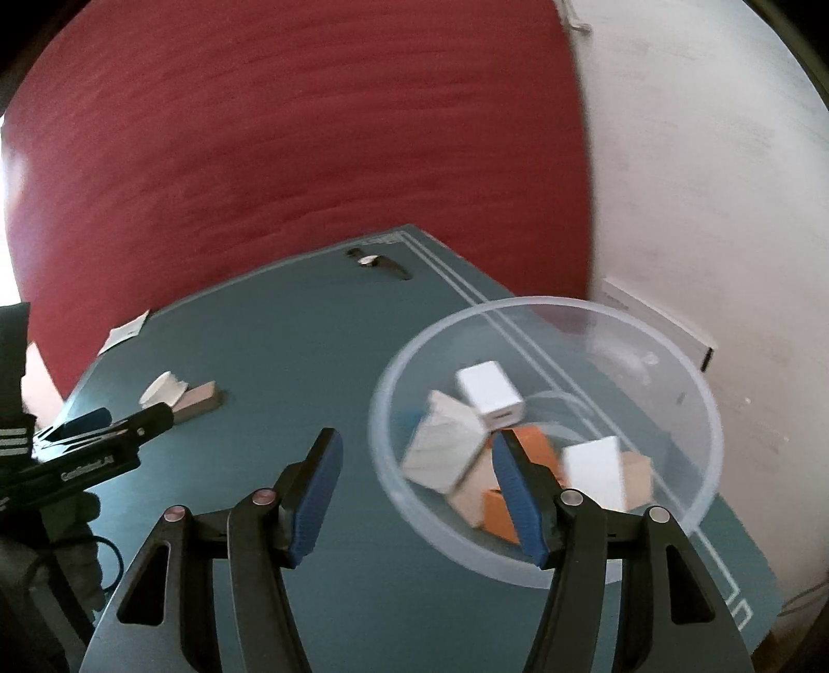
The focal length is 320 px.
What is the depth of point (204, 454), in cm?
21.3
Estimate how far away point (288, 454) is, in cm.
20.8
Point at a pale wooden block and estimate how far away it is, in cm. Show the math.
Position in the image: (450, 435)
Edges: (415, 432), (475, 456)
Span in pixels = sqrt((475 - 415)^2 + (456 - 432)^2) = 65 px
Real span: about 3.4 cm
Depth = focal length * real span / span in pixels = 320 * 3.4 / 65 = 16.7 cm
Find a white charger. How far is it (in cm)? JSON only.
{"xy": [485, 386], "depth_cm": 20.2}
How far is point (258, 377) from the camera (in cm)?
29.0
